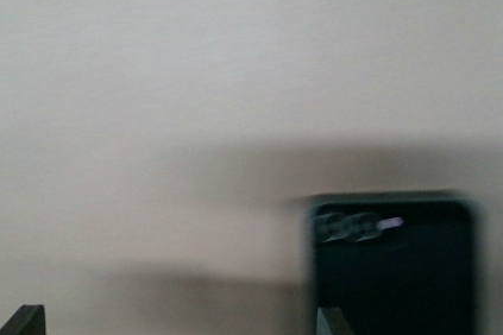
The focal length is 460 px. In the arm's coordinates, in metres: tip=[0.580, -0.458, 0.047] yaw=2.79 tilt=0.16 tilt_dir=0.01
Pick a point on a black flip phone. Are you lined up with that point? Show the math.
Black flip phone: at (397, 295)
Spot straight below the gripper: (207, 256)
Error right in the image ≈ 0.081 m
Error up in the image ≈ -0.004 m
Image right, in the arm's axes = (cos(yaw), sin(yaw)) = (cos(2.79), sin(2.79)) = (-0.939, 0.344)
Image up, in the arm's axes = (-sin(yaw), cos(yaw)) = (-0.344, -0.939)
Move = error right * image right + error up * image up = 0.081 * (-0.939, 0.344) + (-0.004) * (-0.344, -0.939) = (-0.075, 0.032) m
New position = tip + move = (0.580, -0.458) + (-0.075, 0.032) = (0.505, -0.426) m
Length of the move = sqrt((-0.075)^2 + 0.032^2) = 0.082 m
Lined up (within 0.02 m)? 0.082 >= 0.02, so no
